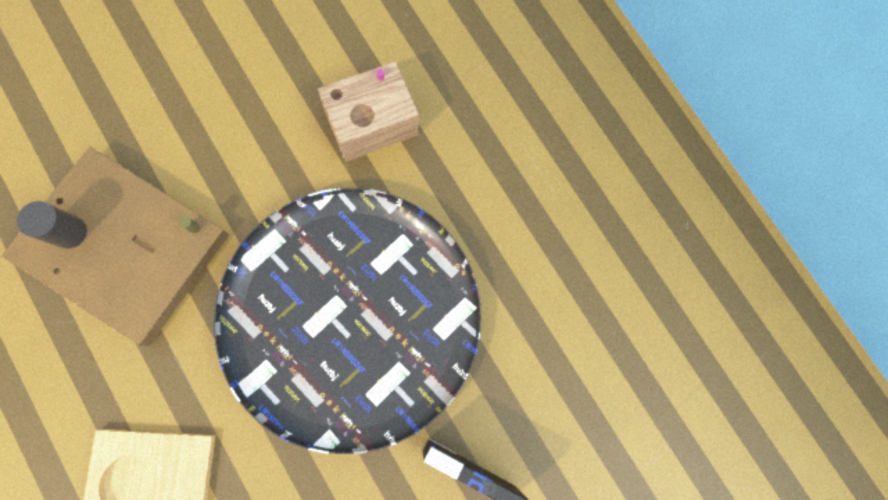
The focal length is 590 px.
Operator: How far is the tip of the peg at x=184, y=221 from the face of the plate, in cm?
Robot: 2.1
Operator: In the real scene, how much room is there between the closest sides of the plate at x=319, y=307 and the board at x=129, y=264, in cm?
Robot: 1.8
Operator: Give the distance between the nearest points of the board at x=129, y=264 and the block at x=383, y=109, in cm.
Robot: 11.0
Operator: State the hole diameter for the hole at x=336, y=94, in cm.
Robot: 0.9
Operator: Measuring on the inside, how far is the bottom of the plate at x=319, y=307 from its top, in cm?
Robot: 1.5
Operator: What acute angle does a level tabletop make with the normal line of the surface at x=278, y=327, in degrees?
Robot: 90
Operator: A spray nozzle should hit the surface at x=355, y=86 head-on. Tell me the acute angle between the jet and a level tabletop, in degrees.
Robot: 90
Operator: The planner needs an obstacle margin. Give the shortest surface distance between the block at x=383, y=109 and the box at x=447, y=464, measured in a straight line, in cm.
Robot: 23.2
